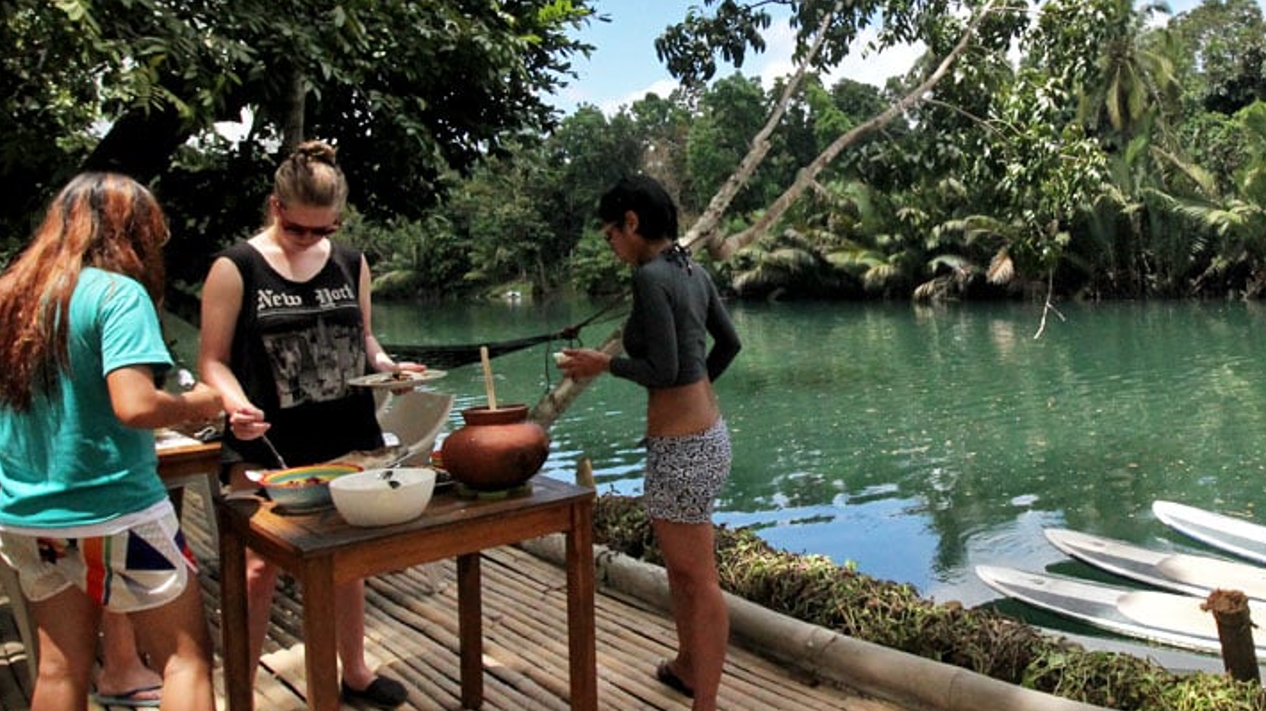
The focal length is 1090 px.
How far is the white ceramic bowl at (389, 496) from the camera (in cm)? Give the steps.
Edge pixels: (329, 494), (435, 486)
True size ≈ 22.2 cm
Size in the image = sqrt((435 - 329)^2 + (494 - 486)^2) = 106 px
Distance from the camera = focal length * true size / size in the image = 1090 * 22.2 / 106 = 228.3 cm
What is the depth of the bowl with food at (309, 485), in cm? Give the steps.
Edge pixels: (258, 483), (361, 470)
True size ≈ 22.5 cm
Size in the image = sqrt((361 - 258)^2 + (483 - 470)^2) = 104 px
Distance from the camera = focal length * true size / size in the image = 1090 * 22.5 / 104 = 235.8 cm
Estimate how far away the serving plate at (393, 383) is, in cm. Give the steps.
Edge pixels: (348, 382), (439, 376)
True size ≈ 22.7 cm
Size in the image = sqrt((439 - 348)^2 + (382 - 376)^2) = 91 px
Distance from the camera = focal length * true size / size in the image = 1090 * 22.7 / 91 = 271.9 cm
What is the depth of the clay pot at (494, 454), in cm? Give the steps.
Edge pixels: (440, 448), (549, 448)
True size ≈ 25.4 cm
Size in the image = 549 - 440 = 109 px
Distance from the camera = focal length * true size / size in the image = 1090 * 25.4 / 109 = 254.0 cm
